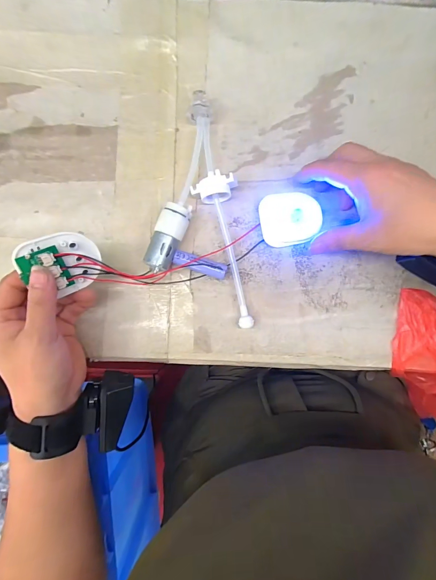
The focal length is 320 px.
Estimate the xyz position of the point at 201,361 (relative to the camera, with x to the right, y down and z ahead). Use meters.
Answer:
(-0.015, 0.068, 0.296)

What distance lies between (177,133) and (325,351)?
250mm

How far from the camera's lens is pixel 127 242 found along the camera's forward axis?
0.993 ft

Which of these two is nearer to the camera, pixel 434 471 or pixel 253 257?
pixel 434 471

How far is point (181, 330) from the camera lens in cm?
29.7

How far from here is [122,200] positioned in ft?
0.992

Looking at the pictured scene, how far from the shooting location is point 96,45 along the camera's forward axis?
296mm

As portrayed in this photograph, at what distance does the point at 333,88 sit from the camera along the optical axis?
29.3cm

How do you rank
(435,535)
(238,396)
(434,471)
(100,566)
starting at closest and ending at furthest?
1. (435,535)
2. (434,471)
3. (100,566)
4. (238,396)

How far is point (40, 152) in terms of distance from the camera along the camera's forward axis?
30.5 cm

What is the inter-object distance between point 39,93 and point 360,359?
0.395 metres

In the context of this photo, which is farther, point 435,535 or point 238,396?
point 238,396

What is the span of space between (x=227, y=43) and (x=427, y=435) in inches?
21.03

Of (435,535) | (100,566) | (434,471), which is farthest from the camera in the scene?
(100,566)

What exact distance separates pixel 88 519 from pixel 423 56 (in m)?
0.514

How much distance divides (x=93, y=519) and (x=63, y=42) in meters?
0.435

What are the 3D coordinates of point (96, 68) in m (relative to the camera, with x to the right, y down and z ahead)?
(-0.113, -0.205, 0.300)

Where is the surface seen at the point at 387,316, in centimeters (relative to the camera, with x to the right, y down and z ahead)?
(16.1, 2.6, 29.5)

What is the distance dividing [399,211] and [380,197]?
17mm

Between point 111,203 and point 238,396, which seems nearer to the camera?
point 111,203

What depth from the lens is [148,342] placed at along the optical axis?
0.296 meters

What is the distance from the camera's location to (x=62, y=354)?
0.242 m

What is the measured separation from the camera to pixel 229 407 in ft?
1.235
